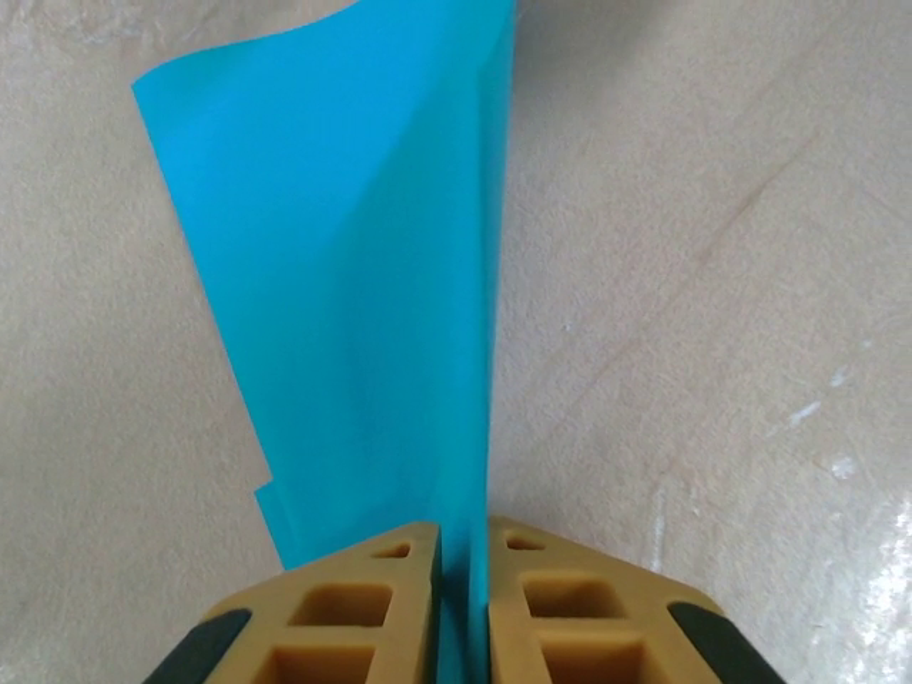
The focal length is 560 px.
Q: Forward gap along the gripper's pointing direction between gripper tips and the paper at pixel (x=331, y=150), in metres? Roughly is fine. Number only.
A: 0.06
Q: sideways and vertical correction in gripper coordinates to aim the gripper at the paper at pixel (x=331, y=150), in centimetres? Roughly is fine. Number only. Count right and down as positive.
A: -3, -6
